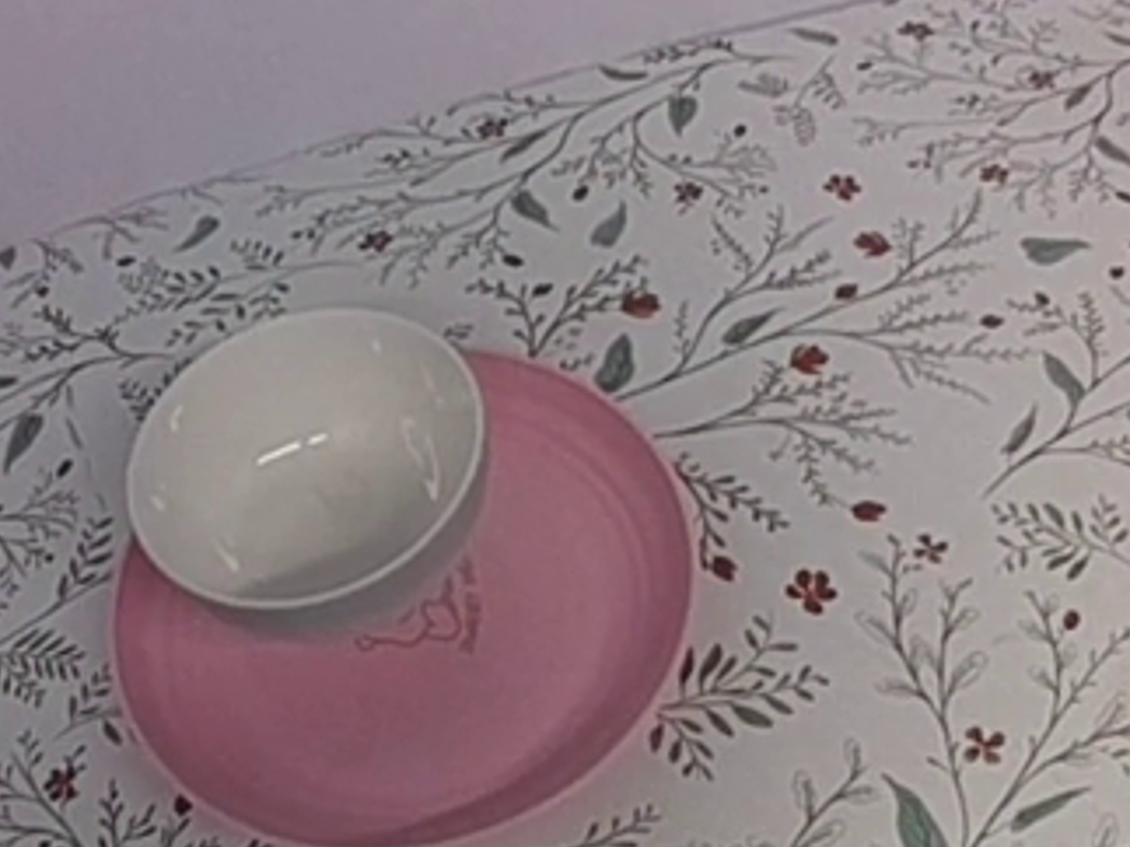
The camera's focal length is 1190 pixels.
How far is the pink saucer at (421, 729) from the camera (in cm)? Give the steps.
True span ≈ 18.9 cm
Edge pixels: (174, 769), (676, 484)
Apparent span = √((676 - 174)² + (769 - 484)²) = 577 px
Distance = focal length × true span / apparent span = 1190 × 18.9 / 577 = 39.0 cm
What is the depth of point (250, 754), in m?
0.364
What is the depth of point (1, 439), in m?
0.480
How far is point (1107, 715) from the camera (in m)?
0.344
